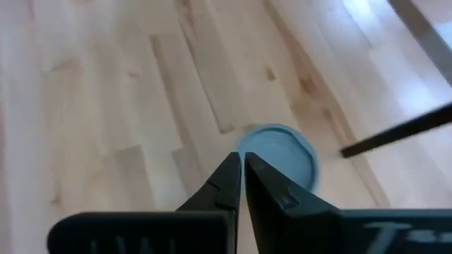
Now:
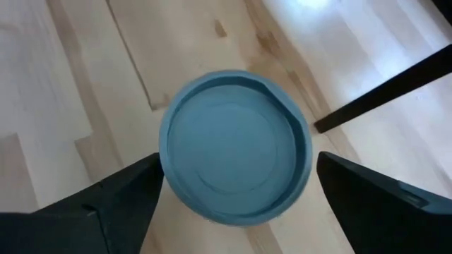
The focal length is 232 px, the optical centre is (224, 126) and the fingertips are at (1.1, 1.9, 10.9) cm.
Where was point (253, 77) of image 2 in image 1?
[286, 128]
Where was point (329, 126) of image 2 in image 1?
[352, 154]
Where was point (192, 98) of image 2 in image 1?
[250, 138]
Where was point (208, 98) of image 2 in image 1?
[259, 138]
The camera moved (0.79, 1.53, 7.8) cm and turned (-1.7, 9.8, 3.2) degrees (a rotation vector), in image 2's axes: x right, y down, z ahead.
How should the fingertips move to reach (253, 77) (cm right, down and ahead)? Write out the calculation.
In image 1: (286, 128)
Lens distortion: small
Without the rotation = (286, 128) rotated by (1.7, -9.8, -3.2) degrees = (245, 119)
Parallax in y = 119 - 77 = 42 px
Pixels from centre = 119 - 126 = -7 px
Depth = (focal length * move down - pixels from centre * move ahead) / parallax = (232 * 1.53 - (-7) * 7.8) / 42 = (354.96 - (-54.6)) / 42 = 409.56 / 42 = 9.8 cm
Right of the camera = (x - centre x) * depth / focal length = (253 - 224) * 9.8 / 232 = 1.2 cm
Down from the camera = (y - centre y) * depth / focal length = (77 - 126) * 9.8 / 232 = -2.1 cm
From the fingertips = (right, down, depth) - fingertips = (1.2, -2.1, 9.8) - (1.1, 1.9, 10.9) = (0.1, -4.0, -1.1) cm
If I closed now, would that point be between the fingertips? no
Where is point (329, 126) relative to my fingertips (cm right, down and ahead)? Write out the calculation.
In image 1: (352, 154)
Lens distortion: small
Without the rotation = (352, 154) rotated by (1.7, -9.8, -3.2) degrees = (305, 140)
Parallax in x = 305 - 329 = -24 px
Pixels from centre = 305 - 224 = 81 px
Depth = (focal length * move right - pixels from centre * move ahead) / parallax = (232 * 0.79 - 81 * 7.8) / (-24) = (183.28 - 631.8) / (-24) = -448.52 / (-24) = 18.7 cm
Right of the camera = (x - centre x) * depth / focal length = (329 - 224) * 18.7 / 232 = 8.5 cm
Down from the camera = (y - centre y) * depth / focal length = (126 - 126) * 18.7 / 232 = 0.0 cm
From the fingertips = (right, down, depth) - fingertips = (8.5, 0.0, 18.7) - (1.1, 1.9, 10.9) = (7.4, -1.9, 7.8) cm
If I closed now, would that point be between the fingertips? no
